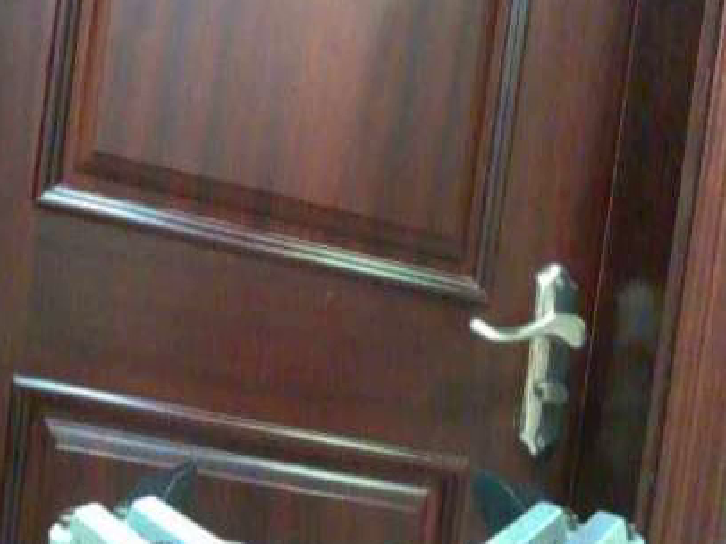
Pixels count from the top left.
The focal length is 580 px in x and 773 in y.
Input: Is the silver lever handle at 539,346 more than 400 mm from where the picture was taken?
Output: Yep
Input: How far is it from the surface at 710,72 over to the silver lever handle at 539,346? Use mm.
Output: ~234 mm
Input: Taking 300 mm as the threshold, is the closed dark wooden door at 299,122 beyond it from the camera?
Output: Yep
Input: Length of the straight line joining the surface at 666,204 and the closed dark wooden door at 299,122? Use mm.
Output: ~342 mm
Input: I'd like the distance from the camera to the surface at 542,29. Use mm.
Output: ~614 mm
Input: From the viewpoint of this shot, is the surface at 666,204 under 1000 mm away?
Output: Yep
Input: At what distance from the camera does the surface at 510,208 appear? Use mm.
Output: ~614 mm
